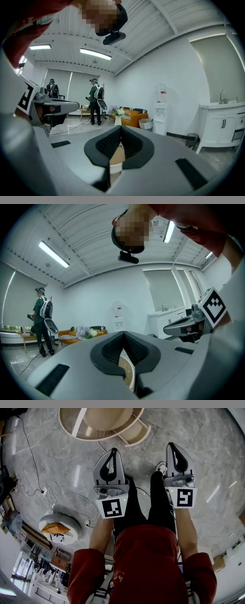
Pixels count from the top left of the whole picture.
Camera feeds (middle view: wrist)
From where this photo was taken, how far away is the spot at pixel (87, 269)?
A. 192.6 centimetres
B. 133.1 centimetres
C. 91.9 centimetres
A.
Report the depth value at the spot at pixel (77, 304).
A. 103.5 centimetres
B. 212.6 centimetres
B.
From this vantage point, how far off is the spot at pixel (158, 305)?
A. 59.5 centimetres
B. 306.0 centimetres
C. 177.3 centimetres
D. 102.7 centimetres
C.
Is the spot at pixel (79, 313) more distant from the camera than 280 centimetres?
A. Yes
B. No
B.
